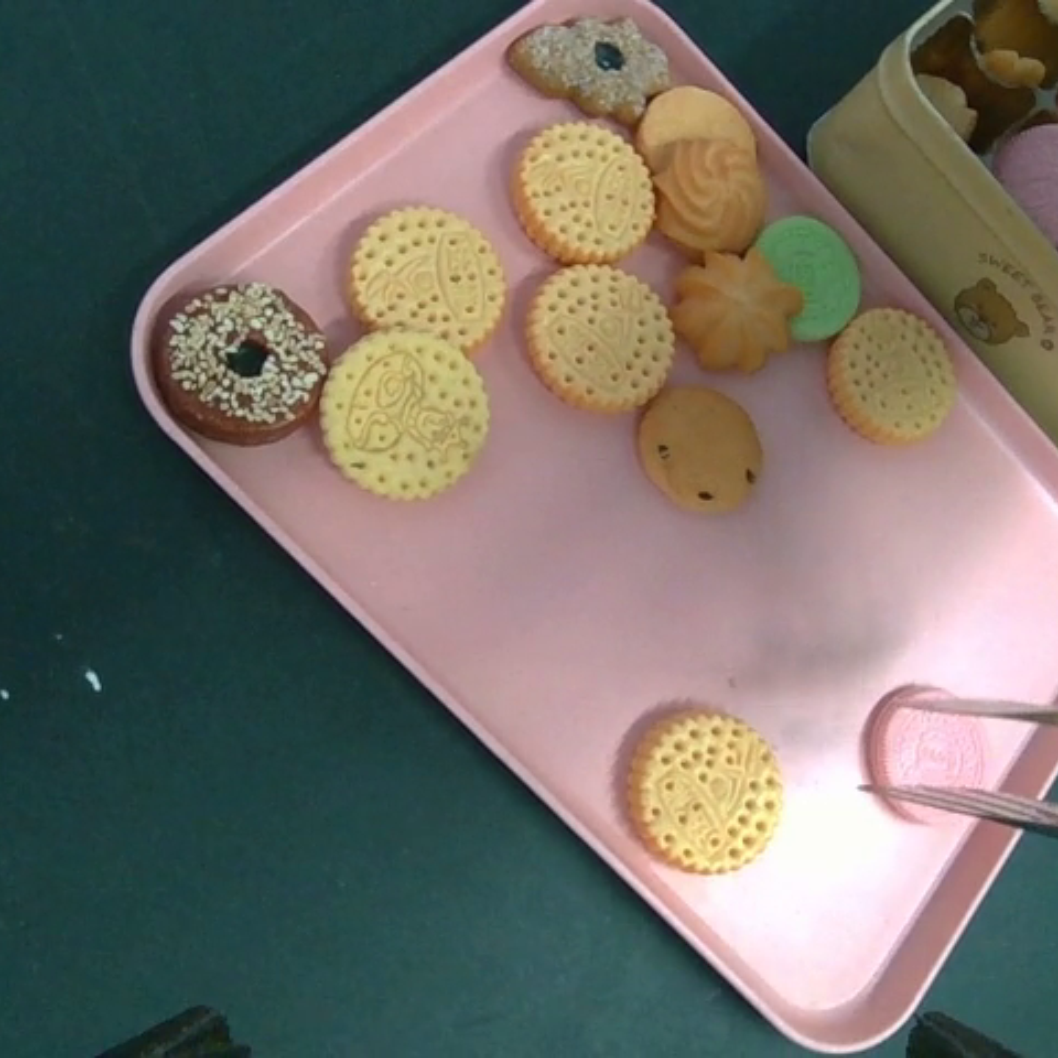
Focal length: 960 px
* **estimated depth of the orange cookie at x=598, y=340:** 0.30m
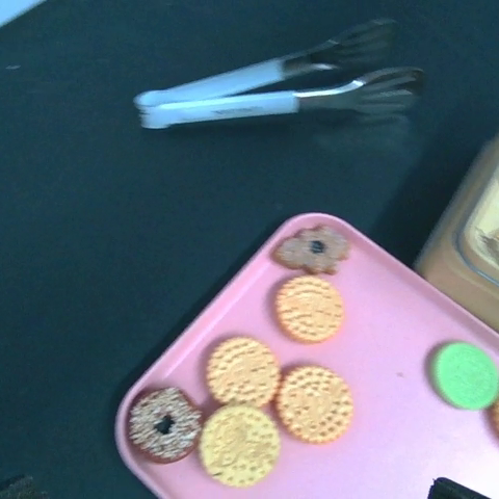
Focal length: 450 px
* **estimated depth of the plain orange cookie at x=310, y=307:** 0.31m
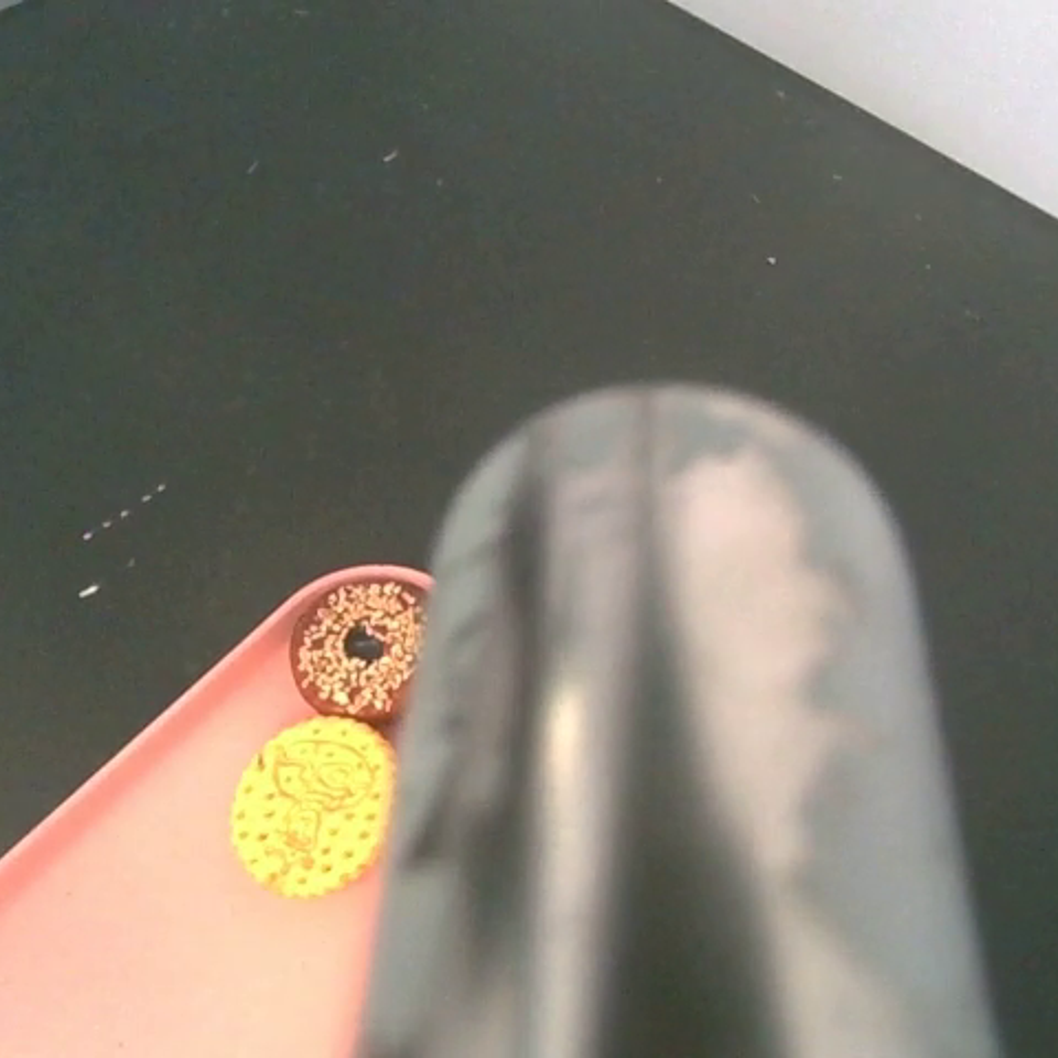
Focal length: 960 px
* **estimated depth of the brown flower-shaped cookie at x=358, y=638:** 0.28m
